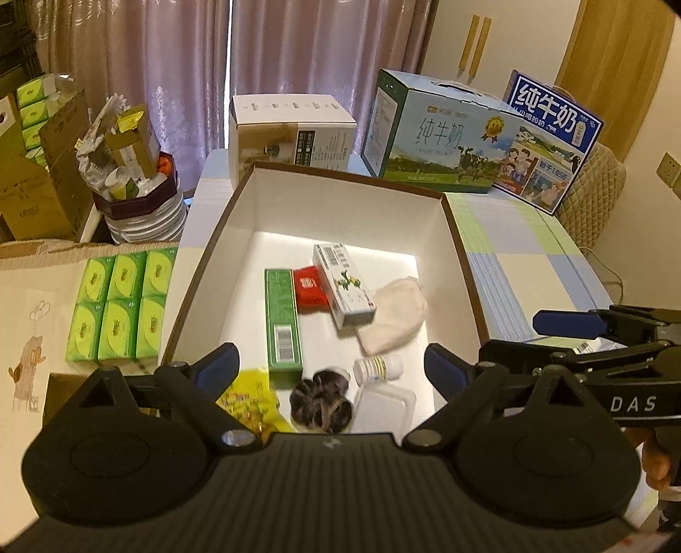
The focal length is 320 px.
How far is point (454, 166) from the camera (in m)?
0.533
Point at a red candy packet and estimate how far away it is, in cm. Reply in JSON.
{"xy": [310, 296], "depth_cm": 34.2}
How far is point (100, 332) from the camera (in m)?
0.449
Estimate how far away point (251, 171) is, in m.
0.344
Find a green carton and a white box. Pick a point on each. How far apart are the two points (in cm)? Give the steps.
Green carton: pixel (159, 260), depth ~ 57.8 cm
White box: pixel (353, 308), depth ~ 31.2 cm
Gap in the image plane ~ 37.7 cm
Depth gap = 57.8 - 31.2 = 26.6 cm
Total distance = sqrt(gap in the image plane**2 + depth gap**2) = sqrt(37.7**2 + 26.6**2) = 46.1 cm
